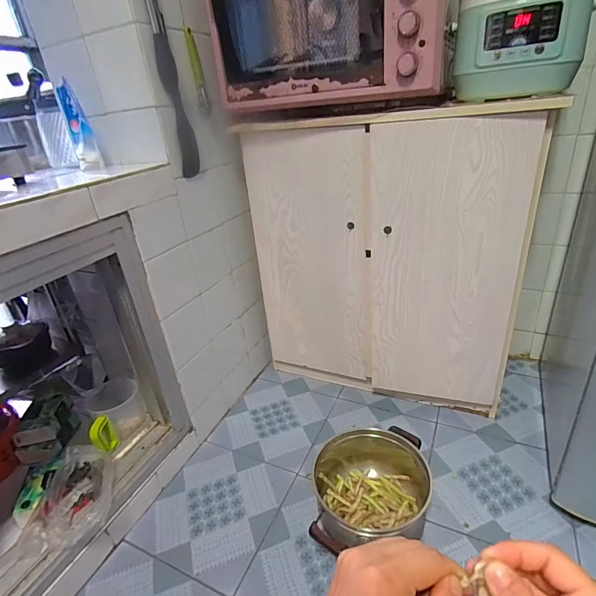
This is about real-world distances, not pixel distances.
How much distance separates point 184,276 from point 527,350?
3.618 feet

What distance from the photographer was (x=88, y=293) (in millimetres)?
1014

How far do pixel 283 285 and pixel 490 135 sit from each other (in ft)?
2.092

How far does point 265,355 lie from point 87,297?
582mm

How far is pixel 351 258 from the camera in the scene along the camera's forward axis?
99.3 cm

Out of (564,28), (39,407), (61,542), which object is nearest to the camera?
(564,28)

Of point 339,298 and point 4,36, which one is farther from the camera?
point 4,36

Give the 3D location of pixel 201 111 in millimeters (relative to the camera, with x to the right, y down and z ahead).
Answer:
(-235, -452, 913)

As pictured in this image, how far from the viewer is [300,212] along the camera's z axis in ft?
3.296

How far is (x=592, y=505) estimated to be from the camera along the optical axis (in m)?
0.766

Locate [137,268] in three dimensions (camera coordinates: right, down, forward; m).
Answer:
(-0.351, -0.064, 0.824)

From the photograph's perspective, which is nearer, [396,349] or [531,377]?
[396,349]

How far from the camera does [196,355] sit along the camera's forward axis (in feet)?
3.361

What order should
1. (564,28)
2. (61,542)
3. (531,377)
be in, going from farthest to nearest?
(531,377), (61,542), (564,28)

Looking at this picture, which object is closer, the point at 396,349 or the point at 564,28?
the point at 564,28

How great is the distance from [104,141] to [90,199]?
0.818 ft

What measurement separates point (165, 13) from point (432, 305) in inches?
35.90

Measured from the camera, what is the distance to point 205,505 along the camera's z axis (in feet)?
2.966

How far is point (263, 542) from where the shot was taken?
0.816 m

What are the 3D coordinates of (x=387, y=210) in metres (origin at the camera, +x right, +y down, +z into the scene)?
(0.211, -0.205, 0.885)

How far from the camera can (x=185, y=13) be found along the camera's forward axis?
85.6 centimetres

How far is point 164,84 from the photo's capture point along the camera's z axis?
31.98 inches

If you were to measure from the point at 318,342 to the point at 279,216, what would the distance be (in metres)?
0.408
